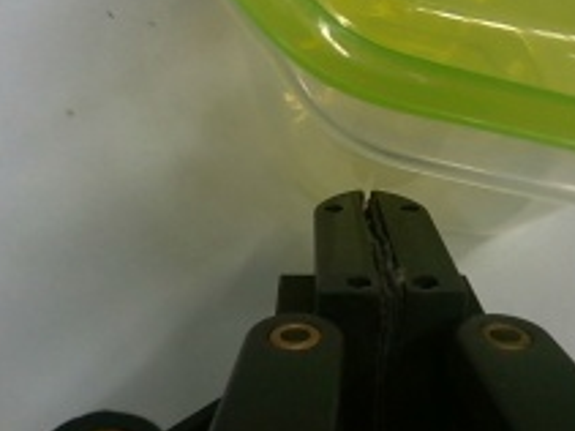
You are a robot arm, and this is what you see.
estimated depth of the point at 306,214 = 118 mm.
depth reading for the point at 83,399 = 106 mm.
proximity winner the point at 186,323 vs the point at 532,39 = The point at 186,323.
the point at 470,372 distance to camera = 67 mm.
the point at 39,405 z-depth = 105 mm.
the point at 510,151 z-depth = 123 mm.
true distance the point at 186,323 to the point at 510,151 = 75 mm.
